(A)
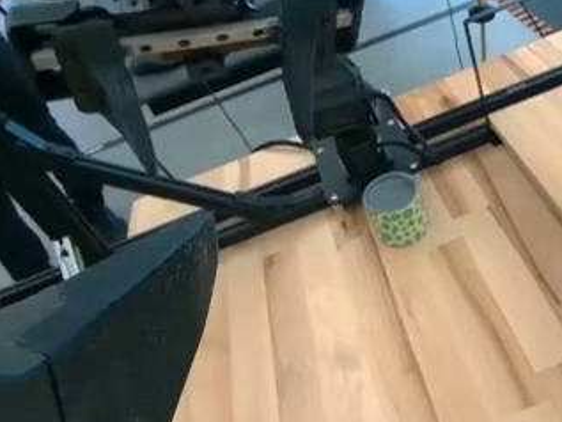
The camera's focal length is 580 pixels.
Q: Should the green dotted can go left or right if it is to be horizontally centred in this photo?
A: Left
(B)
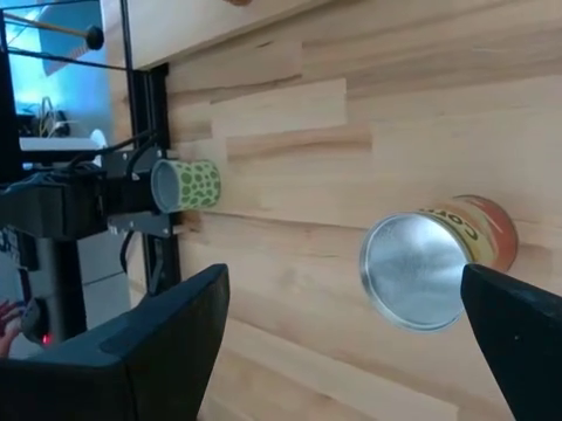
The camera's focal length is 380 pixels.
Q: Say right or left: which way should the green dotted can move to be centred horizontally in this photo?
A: Right
